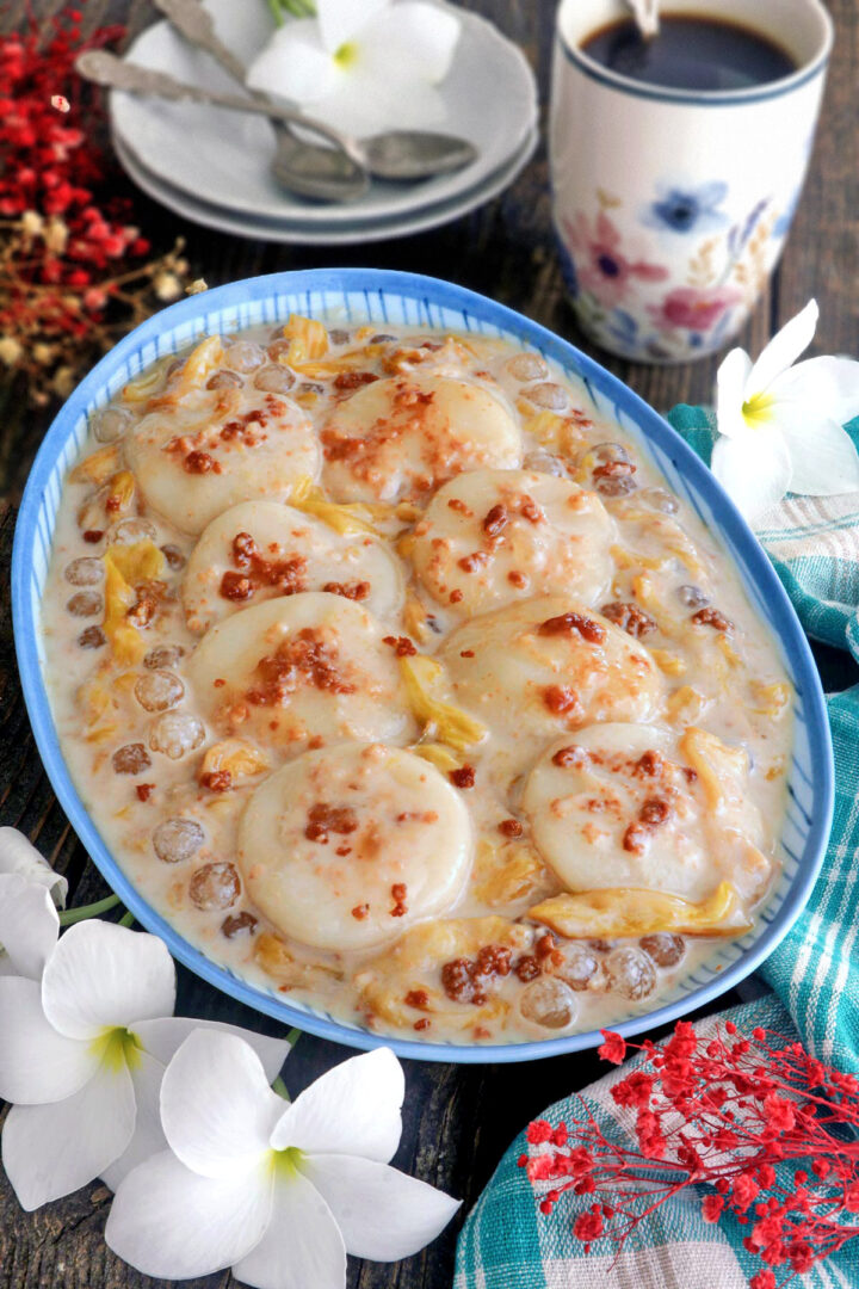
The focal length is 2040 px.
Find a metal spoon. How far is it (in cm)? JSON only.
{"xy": [238, 103], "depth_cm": 77.2}
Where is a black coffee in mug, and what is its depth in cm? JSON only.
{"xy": [690, 54], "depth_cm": 72.6}
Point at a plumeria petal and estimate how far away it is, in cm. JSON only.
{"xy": [187, 1219], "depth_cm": 47.8}
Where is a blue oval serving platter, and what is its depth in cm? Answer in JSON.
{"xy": [617, 405], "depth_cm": 59.5}
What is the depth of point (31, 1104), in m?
0.496
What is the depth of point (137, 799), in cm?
51.5
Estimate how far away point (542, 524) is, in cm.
55.0
